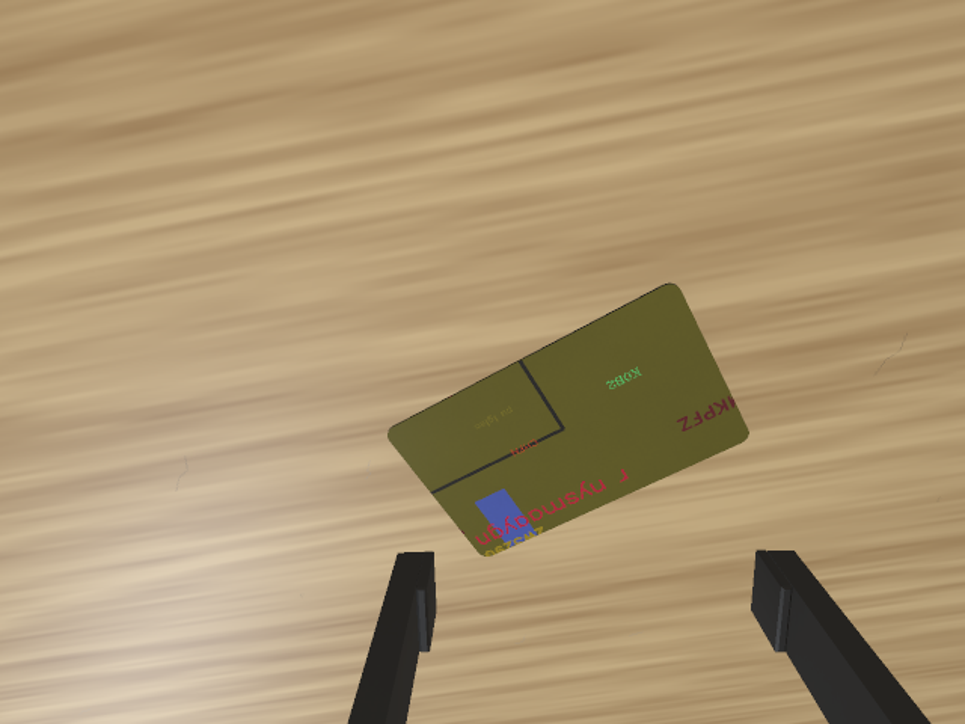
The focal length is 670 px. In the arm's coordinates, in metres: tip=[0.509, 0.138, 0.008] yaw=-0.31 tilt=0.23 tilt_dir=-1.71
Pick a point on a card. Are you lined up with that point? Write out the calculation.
Card: at (575, 424)
Spot straight below the gripper: (567, 461)
Offset right in the image ≈ 0.001 m
Offset up in the image ≈ 0.012 m
Image right, in the arm's axes = (cos(yaw), sin(yaw)) = (cos(-0.31), sin(-0.31)) = (0.952, -0.305)
Image up, in the arm's axes = (-sin(yaw), cos(yaw)) = (0.305, 0.952)
Move = offset right × image right + offset up × image up = 0.001 × (0.952, -0.305) + 0.012 × (0.305, 0.952) = (0.005, 0.011) m
Goal = tip + move = (0.509, 0.138) + (0.005, 0.011) = (0.514, 0.149) m
Length of the move = √(0.005² + 0.011²) = 0.012 m
Lined up (within 0.02 m)? 0.012 < 0.02, so yes
